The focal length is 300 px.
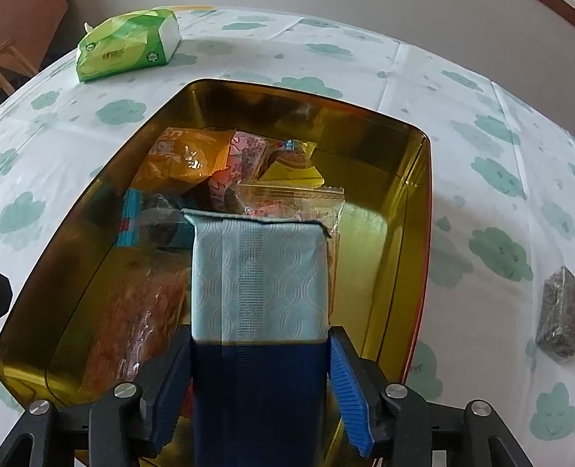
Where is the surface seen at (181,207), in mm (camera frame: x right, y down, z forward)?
(-61, -15, 168)

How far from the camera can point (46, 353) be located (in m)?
0.125

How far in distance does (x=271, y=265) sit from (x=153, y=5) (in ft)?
5.619

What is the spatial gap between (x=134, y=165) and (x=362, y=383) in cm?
17.5

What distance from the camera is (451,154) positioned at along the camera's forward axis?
0.247 metres

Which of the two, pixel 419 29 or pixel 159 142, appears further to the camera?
pixel 419 29

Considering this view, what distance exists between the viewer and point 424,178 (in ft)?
0.529

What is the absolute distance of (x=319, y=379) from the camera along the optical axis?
0.100 m

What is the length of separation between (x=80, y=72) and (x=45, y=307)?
0.345 meters

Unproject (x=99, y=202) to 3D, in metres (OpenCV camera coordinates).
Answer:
(-0.108, -0.020, 0.150)

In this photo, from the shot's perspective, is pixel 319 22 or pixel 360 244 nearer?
pixel 360 244

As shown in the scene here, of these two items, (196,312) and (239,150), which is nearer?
(196,312)

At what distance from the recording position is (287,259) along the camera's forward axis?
112 millimetres

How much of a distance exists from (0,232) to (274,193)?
0.246 m

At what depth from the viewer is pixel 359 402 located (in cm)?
7.2

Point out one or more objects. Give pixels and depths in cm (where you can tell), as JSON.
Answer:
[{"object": "table", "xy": [467, 104], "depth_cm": 30.8}, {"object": "tin", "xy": [406, 196]}]

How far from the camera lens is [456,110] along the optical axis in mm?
295

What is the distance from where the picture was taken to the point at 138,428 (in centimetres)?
5.8
